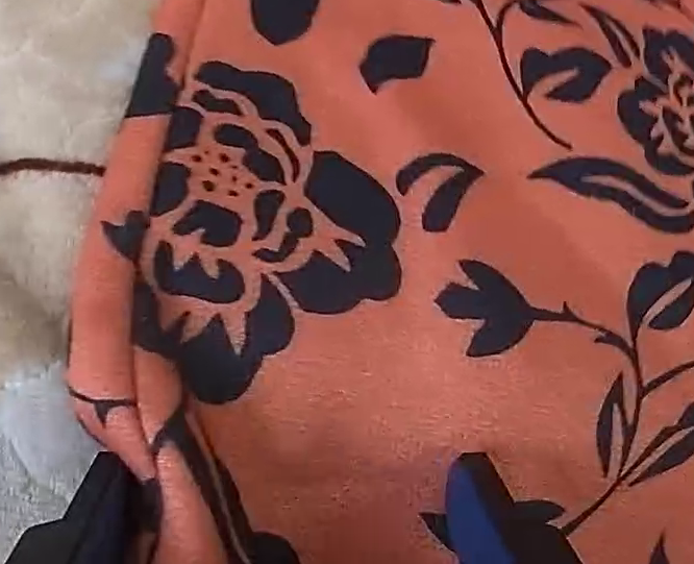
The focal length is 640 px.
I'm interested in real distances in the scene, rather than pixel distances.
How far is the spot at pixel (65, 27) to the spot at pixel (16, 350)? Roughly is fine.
~7 cm
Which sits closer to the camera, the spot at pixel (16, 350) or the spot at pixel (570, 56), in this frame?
the spot at pixel (16, 350)
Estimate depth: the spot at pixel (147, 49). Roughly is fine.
~13 cm
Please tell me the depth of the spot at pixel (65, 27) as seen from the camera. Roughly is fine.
~13 cm
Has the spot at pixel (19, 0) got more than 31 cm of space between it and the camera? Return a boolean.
false
